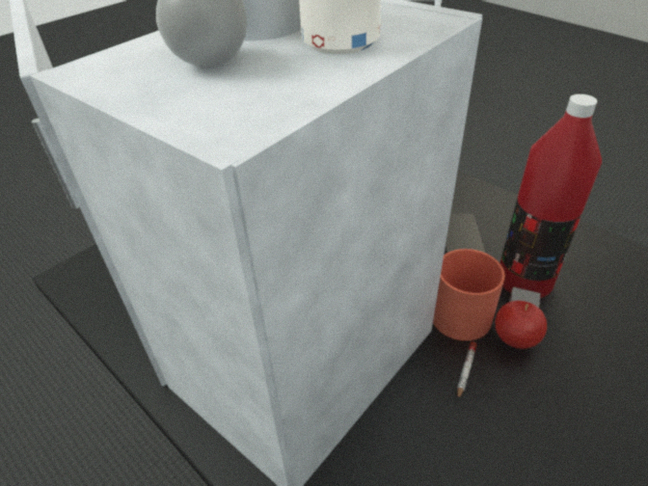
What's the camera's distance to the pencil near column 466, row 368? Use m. 0.681 meters
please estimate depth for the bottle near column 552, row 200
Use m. 0.660 meters
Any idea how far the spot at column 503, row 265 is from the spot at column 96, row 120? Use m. 0.635 meters
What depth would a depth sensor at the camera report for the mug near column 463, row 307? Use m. 0.682 meters
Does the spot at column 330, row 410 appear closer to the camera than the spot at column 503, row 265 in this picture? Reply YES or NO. YES
